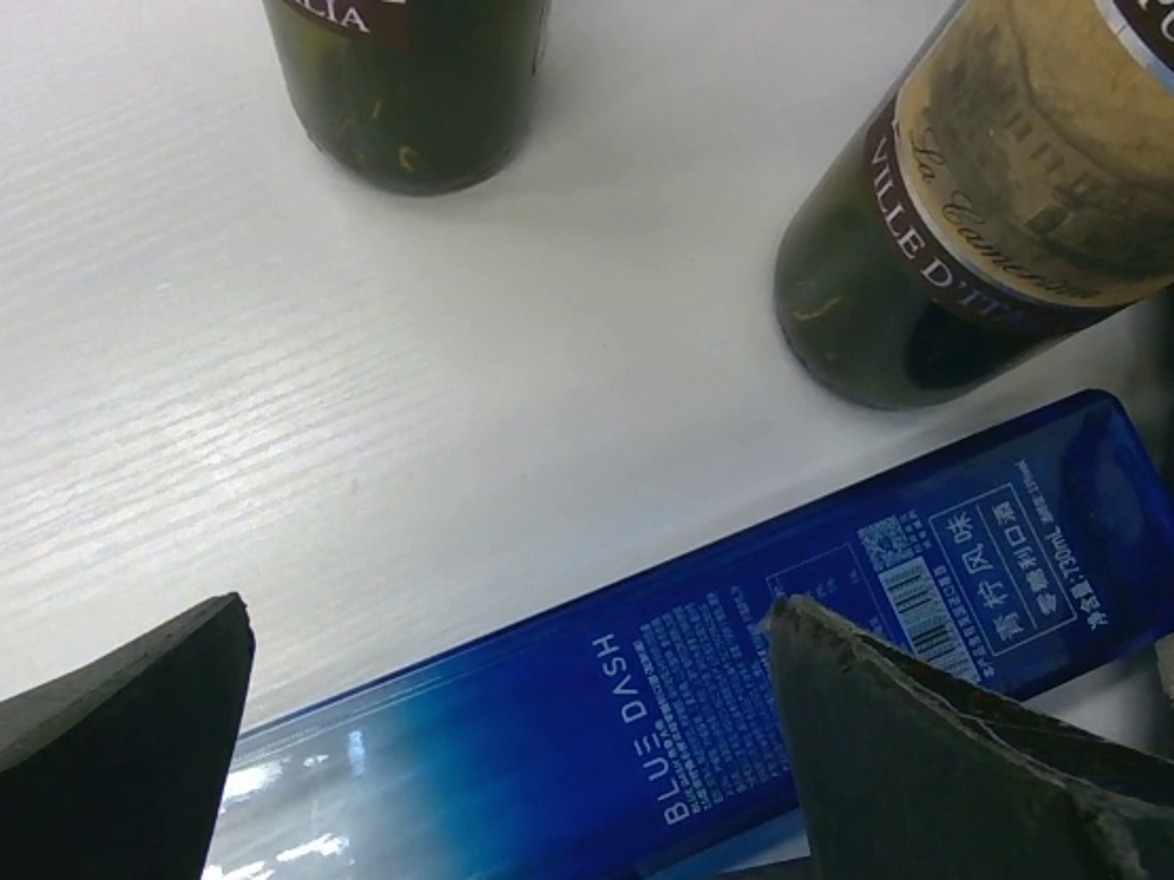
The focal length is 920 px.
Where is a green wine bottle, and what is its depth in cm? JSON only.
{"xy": [411, 72], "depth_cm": 21.7}
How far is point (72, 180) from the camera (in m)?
0.270
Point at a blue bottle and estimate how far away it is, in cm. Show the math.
Location: (455, 802)
Edge pixels: (600, 591), (712, 845)
Apparent size = √((712 − 600)² + (845 − 591)²) = 278 px
Actual size ≈ 5.8 cm
Depth = focal length × actual size ÷ apparent size = 920 × 5.8 ÷ 278 = 19.2 cm
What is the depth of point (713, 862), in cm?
21.8
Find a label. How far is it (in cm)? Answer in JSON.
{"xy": [1065, 185], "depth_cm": 15.7}
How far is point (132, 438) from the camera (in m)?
0.257
